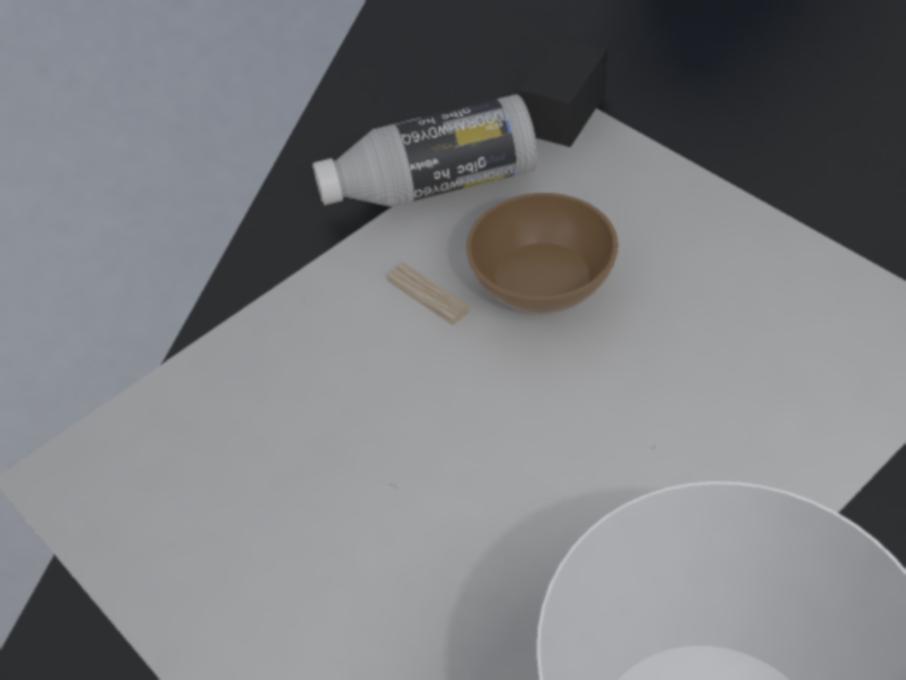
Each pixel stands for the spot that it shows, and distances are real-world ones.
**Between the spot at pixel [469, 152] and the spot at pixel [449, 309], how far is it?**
About 11.9 cm.

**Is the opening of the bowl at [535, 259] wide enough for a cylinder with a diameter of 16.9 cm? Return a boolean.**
False

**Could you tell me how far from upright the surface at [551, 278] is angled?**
About 90°.

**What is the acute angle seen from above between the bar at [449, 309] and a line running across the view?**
About 44°.

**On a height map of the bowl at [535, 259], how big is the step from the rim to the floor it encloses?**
About 3.0 cm.

